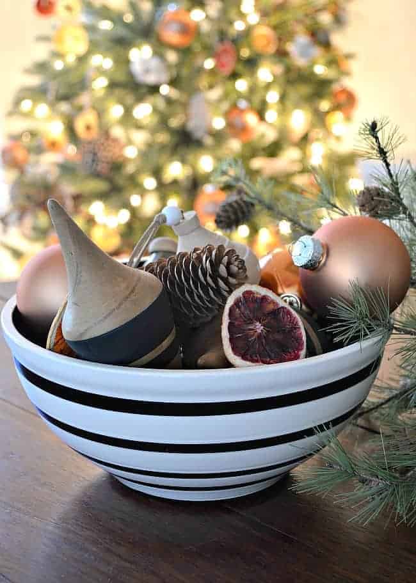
the white ornament near (198, 116) longest dimension: 101 millimetres
the teardrop wooden ornament near (112, 304) length estimate: 114 millimetres
sensor-to-teardrop wooden ornament near (112, 304) distance: 630 millimetres
front-most of the orange ornament near (281, 273), the brown pinecone near (199, 281): the brown pinecone
the dried blood orange slice near (260, 328) width: 57 millimetres
